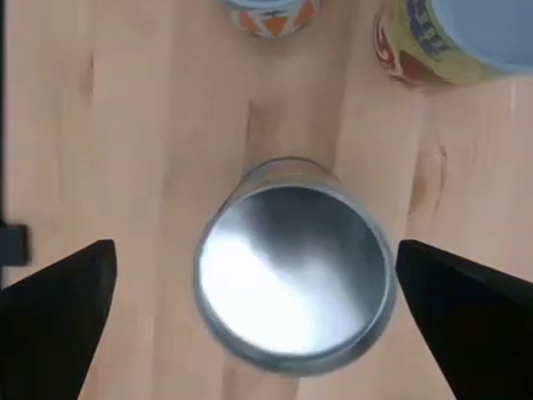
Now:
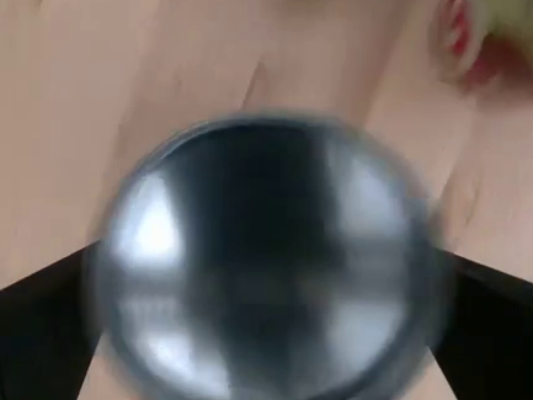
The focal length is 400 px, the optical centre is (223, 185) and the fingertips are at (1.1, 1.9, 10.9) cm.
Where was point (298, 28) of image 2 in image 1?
[272, 70]
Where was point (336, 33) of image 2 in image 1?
[300, 66]
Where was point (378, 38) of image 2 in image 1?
[333, 61]
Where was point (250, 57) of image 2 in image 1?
[242, 100]
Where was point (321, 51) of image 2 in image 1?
[293, 81]
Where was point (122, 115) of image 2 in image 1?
[163, 170]
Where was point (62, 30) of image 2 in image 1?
[108, 113]
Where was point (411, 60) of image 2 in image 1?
[365, 68]
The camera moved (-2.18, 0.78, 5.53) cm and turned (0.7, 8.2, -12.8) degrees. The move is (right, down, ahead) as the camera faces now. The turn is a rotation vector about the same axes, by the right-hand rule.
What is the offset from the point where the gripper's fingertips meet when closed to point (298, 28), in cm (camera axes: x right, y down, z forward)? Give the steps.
In image 1: (272, 70)
Lens distortion: small
Without the rotation = (272, 70) rotated by (-0.7, -8.2, 12.8) degrees = (238, 84)
Parallax in x = 238 - 298 = -60 px
Pixels from centre = 238 - 223 = 15 px
Depth = (focal length * move right - pixels from centre * move ahead) / parallax = (400 * (-2.18) - 15 * 5.53) / (-60) = (-872 - 82.95) / (-60) = -954.95 / (-60) = 15.9 cm
Right of the camera = (x - centre x) * depth / focal length = (298 - 223) * 15.9 / 400 = 3.0 cm
Down from the camera = (y - centre y) * depth / focal length = (28 - 185) * 15.9 / 400 = -6.2 cm
From the fingertips = (right, down, depth) - fingertips = (3.0, -6.2, 15.9) - (1.1, 1.9, 10.9) = (1.9, -8.1, 5.0) cm
Between the fingers? no
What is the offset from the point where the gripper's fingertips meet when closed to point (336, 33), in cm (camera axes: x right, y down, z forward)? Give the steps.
In image 1: (300, 66)
Lens distortion: small
Without the rotation = (300, 66) rotated by (-0.7, -8.2, 12.8) degrees = (265, 87)
Parallax in x = 265 - 336 = -71 px
Pixels from centre = 265 - 223 = 42 px
Depth = (focal length * move right - pixels from centre * move ahead) / parallax = (400 * (-2.18) - 42 * 5.53) / (-71) = (-872 - 232.26) / (-71) = -1104.26 / (-71) = 15.6 cm
Right of the camera = (x - centre x) * depth / focal length = (336 - 223) * 15.6 / 400 = 4.4 cm
Down from the camera = (y - centre y) * depth / focal length = (33 - 185) * 15.6 / 400 = -5.9 cm
From the fingertips = (right, down, depth) - fingertips = (4.4, -5.9, 15.6) - (1.1, 1.9, 10.9) = (3.3, -7.8, 4.7) cm
Between the fingers? no
